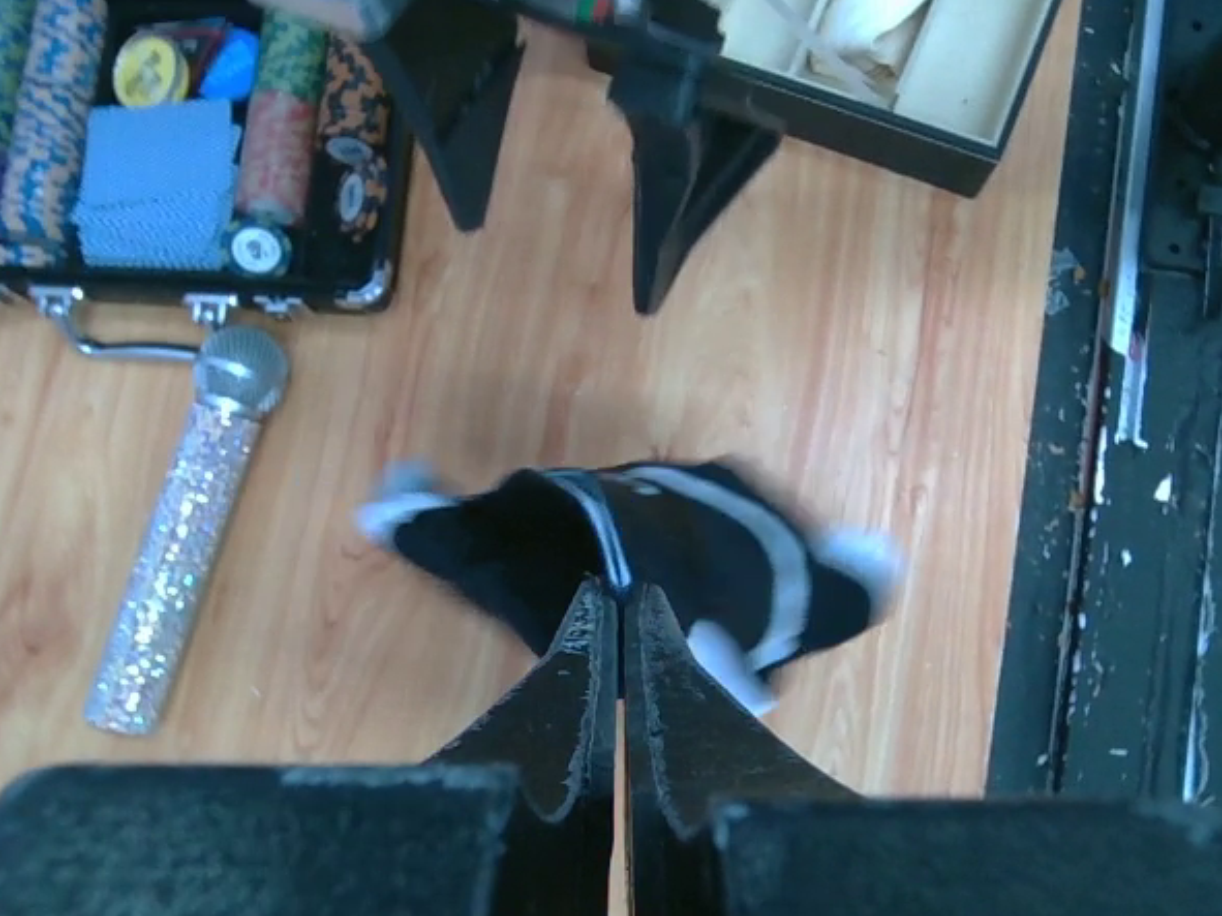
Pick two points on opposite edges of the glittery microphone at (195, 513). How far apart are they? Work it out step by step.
Physical size ≈ 23.0 cm
Opposite edges: (126, 732), (254, 330)
Apparent size = sqrt((254 - 126)^2 + (732 - 330)^2) = 422 px
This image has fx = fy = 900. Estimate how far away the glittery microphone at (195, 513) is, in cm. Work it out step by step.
Depth = focal length * physical size / apparent size = 900 * 23.0 / 422 = 49.1 cm
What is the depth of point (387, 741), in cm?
50.2
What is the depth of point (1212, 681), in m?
0.474
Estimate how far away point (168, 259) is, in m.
0.526
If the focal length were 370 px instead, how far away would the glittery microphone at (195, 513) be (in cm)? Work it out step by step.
Depth = focal length * physical size / apparent size = 370 * 23.0 / 422 = 20.2 cm
